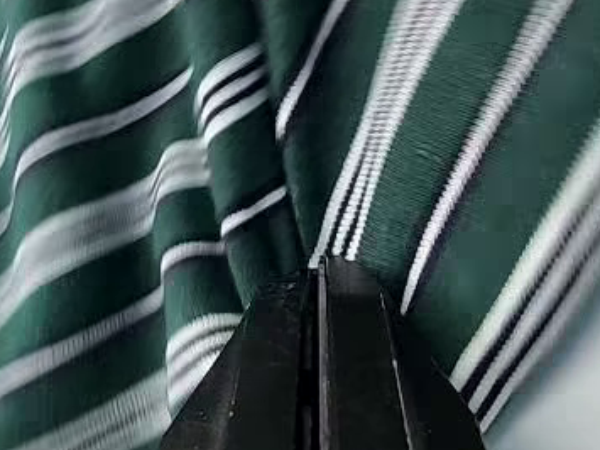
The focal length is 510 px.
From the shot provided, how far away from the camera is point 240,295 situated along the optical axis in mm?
99

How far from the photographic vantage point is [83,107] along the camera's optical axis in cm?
11.8

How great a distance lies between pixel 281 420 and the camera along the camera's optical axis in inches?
2.32

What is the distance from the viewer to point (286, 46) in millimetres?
100

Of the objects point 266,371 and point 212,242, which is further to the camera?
point 212,242

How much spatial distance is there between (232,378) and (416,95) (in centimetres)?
5.6

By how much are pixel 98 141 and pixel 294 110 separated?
0.05m

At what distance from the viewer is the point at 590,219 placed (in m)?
0.08

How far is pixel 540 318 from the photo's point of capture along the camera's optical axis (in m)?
0.08

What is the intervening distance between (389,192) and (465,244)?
1.6 cm

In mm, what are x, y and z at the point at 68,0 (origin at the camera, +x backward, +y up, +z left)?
(-124, 53, 55)

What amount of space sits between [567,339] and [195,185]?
0.07 m

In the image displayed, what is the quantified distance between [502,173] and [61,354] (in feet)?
0.31

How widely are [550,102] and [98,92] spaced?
93 millimetres

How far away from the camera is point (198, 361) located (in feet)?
0.33

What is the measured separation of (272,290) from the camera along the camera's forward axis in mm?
82

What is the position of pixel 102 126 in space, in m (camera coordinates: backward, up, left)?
(-0.117, 0.022, 0.045)

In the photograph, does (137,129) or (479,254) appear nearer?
(479,254)

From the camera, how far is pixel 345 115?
9.7 centimetres

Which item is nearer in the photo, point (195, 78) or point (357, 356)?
point (357, 356)

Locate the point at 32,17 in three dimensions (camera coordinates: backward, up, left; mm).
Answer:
(-125, 50, 64)
